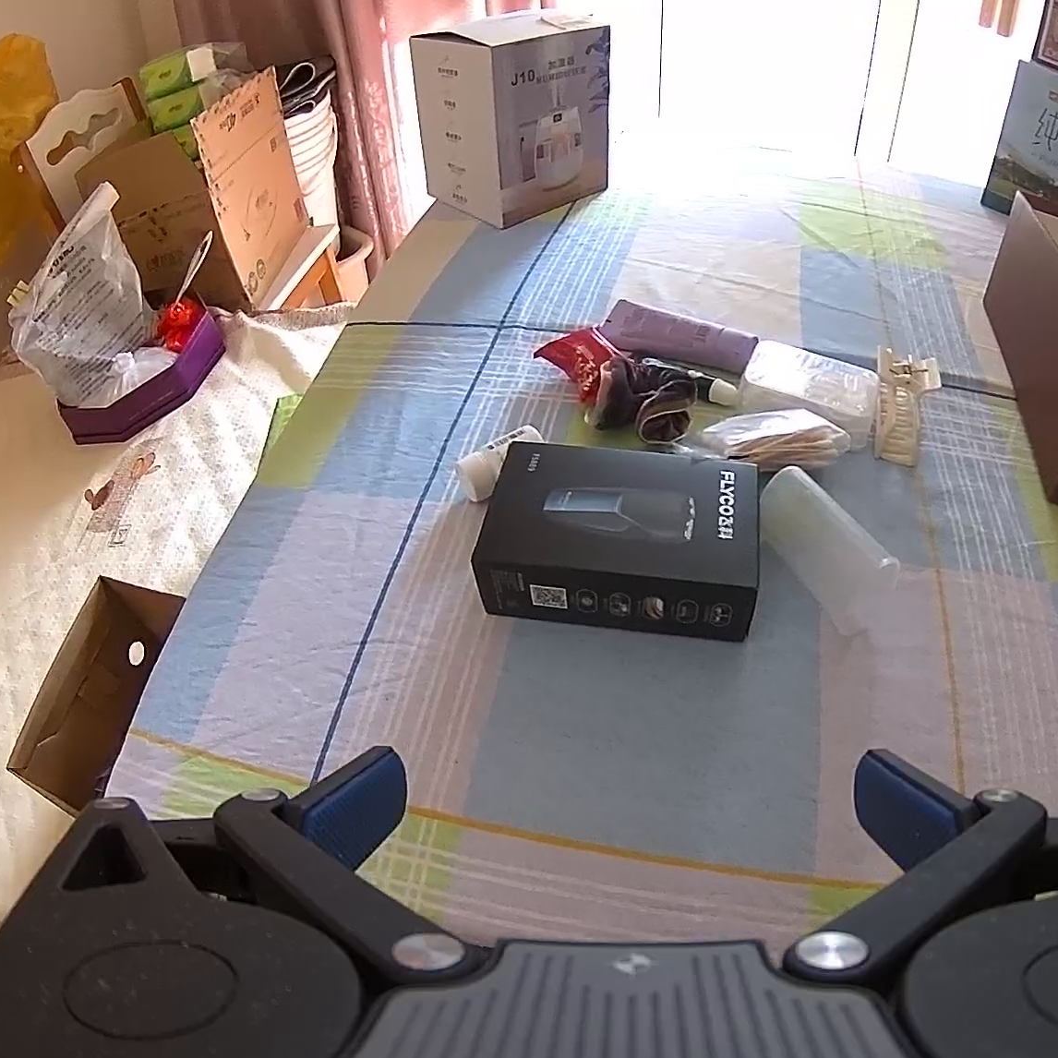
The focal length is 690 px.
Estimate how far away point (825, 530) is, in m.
0.312
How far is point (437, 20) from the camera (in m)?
1.156
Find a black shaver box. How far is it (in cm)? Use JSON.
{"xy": [618, 546], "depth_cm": 30.4}
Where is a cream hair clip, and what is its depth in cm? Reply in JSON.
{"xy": [899, 407], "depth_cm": 39.2}
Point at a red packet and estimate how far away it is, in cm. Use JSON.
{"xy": [581, 356], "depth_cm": 41.6}
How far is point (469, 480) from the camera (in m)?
0.362
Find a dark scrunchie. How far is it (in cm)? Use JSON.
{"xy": [650, 402], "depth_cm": 37.4}
